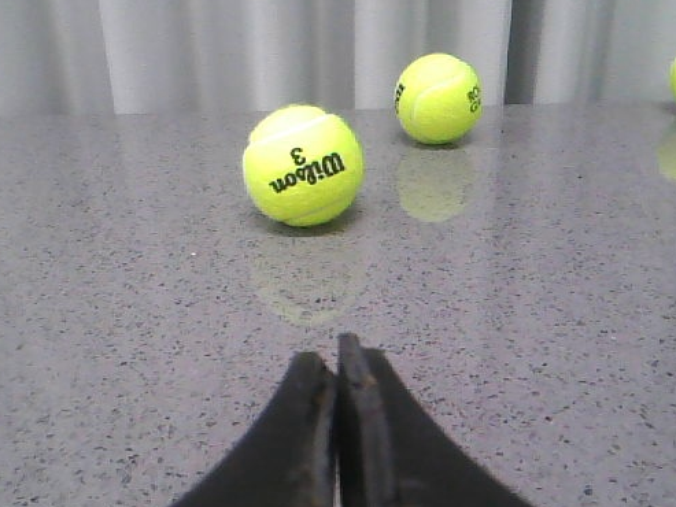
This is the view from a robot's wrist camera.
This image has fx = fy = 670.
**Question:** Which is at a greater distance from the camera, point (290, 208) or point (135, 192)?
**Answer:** point (135, 192)

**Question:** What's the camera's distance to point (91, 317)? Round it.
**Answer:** 31 cm

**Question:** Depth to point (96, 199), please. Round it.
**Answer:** 45 cm

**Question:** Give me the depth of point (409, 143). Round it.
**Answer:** 55 cm

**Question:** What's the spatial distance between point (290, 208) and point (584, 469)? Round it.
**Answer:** 21 cm

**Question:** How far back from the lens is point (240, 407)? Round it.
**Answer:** 25 cm

